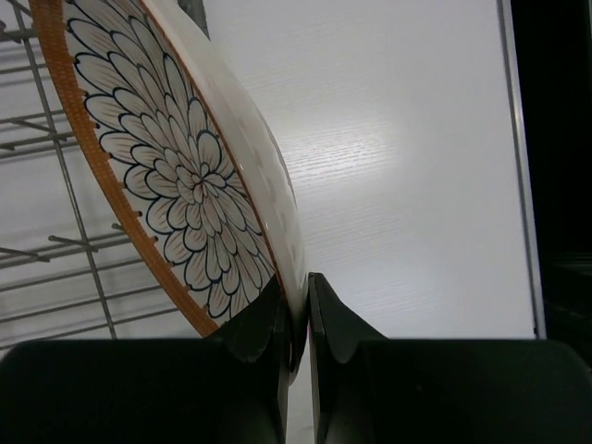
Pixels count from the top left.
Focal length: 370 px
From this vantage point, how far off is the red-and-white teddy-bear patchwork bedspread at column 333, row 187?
I don't see any red-and-white teddy-bear patchwork bedspread in this image.
whats closer to the camera the surface at column 226, row 126 or the surface at column 121, row 186
the surface at column 226, row 126
Give a pixel on the brown-rimmed petal plate, and its distance along the optical axis in centimeters.
column 176, row 157, 22.0 cm
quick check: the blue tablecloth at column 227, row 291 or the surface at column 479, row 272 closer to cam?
No blue tablecloth in view, so I can't say.
